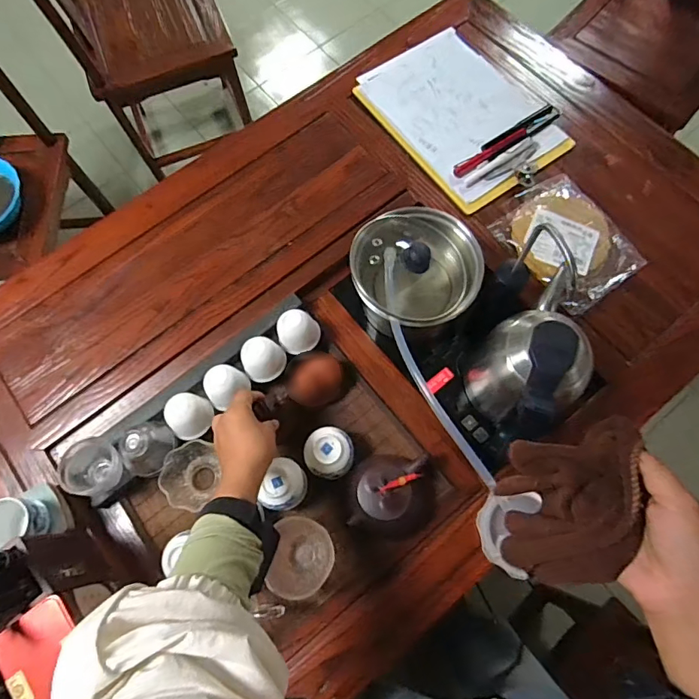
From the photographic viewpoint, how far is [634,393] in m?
0.68

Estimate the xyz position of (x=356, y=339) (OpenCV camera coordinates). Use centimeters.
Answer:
(1.1, -1.6, 73.8)

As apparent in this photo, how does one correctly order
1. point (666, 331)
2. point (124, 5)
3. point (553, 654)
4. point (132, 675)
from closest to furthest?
point (132, 675)
point (666, 331)
point (553, 654)
point (124, 5)

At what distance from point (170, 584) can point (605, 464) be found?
344 millimetres

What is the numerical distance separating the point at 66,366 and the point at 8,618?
340mm

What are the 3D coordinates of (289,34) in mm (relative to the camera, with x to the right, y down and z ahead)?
(-250, -1315, 2005)

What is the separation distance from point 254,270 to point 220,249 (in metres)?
0.07

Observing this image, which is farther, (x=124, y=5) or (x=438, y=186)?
(x=124, y=5)

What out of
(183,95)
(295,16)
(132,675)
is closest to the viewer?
(132,675)

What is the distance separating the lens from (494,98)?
83.6cm

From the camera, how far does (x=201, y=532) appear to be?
427 mm

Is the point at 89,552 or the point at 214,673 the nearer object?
the point at 214,673

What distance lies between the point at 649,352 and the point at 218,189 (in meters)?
0.72

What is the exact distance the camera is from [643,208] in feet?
2.55

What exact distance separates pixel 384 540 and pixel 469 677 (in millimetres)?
249

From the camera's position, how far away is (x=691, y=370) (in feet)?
2.23

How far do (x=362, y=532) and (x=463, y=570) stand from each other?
137 millimetres

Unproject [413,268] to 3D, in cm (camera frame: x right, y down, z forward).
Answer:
(8.5, -10.7, 63.3)

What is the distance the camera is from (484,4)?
2.994ft

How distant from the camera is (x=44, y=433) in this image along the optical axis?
68.2 centimetres

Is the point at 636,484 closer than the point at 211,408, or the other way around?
the point at 636,484

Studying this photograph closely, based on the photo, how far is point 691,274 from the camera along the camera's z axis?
754 millimetres

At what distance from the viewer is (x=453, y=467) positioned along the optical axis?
66.2 cm
